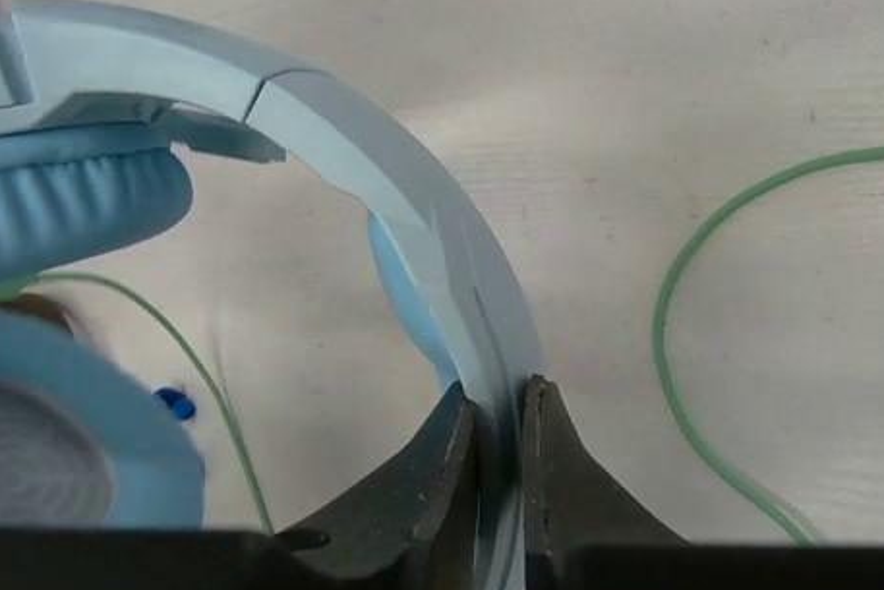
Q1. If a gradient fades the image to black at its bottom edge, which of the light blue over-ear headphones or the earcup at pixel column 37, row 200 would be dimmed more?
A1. the earcup

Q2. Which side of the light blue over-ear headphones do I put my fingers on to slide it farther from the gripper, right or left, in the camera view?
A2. right

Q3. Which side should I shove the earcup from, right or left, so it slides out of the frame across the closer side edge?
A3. right

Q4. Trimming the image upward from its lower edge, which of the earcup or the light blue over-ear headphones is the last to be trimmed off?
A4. the light blue over-ear headphones

